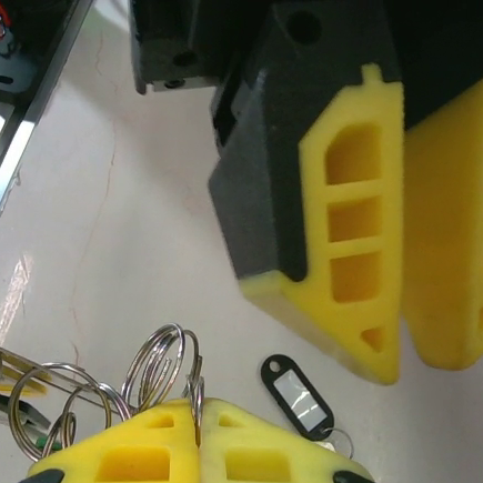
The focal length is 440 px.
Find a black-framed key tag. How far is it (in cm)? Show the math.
Pixel: (297, 395)
Edge pixels: (267, 359), (327, 437)
Apparent size = √((327 - 267)² + (437 - 359)²) = 98 px
Actual size ≈ 4.9 cm
Depth = focal length × actual size / apparent size = 440 × 4.9 / 98 = 22.0 cm
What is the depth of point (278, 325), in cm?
24.4
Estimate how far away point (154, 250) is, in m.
0.254
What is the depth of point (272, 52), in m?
0.072
